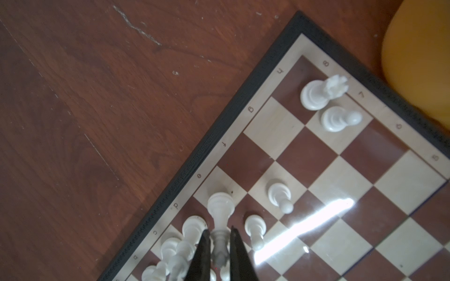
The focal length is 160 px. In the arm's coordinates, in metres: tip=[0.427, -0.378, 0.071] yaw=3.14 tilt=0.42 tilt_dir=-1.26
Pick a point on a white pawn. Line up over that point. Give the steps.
White pawn: pixel (279, 194)
Spot straight below the gripper: (219, 237)
Gap right in the picture: about 0.039 m
Gap up in the picture: about 0.017 m
Picture right, in the arm's axes = (cos(yaw), sin(yaw)) = (cos(3.14), sin(3.14)) = (-1.000, 0.002)
Picture up, in the arm's axes = (-sin(yaw), cos(yaw)) = (-0.002, -1.000)
Move = gap right * picture right + gap up * picture up = 0.039 * (-1.000, 0.002) + 0.017 * (-0.002, -1.000) = (-0.039, -0.017) m
Goal = tip + move = (0.427, -0.378) + (-0.039, -0.017) = (0.388, -0.395) m
Length of the move = sqrt((-0.039)^2 + (-0.017)^2) = 0.043 m
Already lined up (within 0.02 m)? 0.043 >= 0.02, so no
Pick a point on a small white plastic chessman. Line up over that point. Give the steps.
Small white plastic chessman: pixel (316, 102)
Spot straight below the gripper: (219, 237)
Gap right in the picture: about 0.062 m
Gap up in the picture: about 0.077 m
Picture right, in the arm's axes = (cos(yaw), sin(yaw)) = (cos(3.14), sin(3.14)) = (-1.000, 0.002)
Picture up, in the arm's axes = (-sin(yaw), cos(yaw)) = (-0.002, -1.000)
Move = gap right * picture right + gap up * picture up = 0.062 * (-1.000, 0.002) + 0.077 * (-0.002, -1.000) = (-0.062, -0.077) m
Goal = tip + move = (0.427, -0.378) + (-0.062, -0.077) = (0.365, -0.455) m
Length of the move = sqrt((-0.062)^2 + (-0.077)^2) = 0.099 m
Already lined up (within 0.02 m)? 0.099 >= 0.02, so no
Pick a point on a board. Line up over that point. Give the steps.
Board: pixel (382, 163)
Spot straight below the gripper: (219, 237)
Gap right in the picture: about 0.112 m
Gap up in the picture: about 0.038 m
Picture right, in the arm's axes = (cos(yaw), sin(yaw)) = (cos(3.14), sin(3.14)) = (-1.000, 0.002)
Picture up, in the arm's axes = (-sin(yaw), cos(yaw)) = (-0.002, -1.000)
Move = gap right * picture right + gap up * picture up = 0.112 * (-1.000, 0.002) + 0.038 * (-0.002, -1.000) = (-0.112, -0.038) m
Goal = tip + move = (0.427, -0.378) + (-0.112, -0.038) = (0.315, -0.416) m
Length of the move = sqrt((-0.112)^2 + (-0.038)^2) = 0.118 m
Already lined up (within 0.02 m)? 0.118 >= 0.02, so no
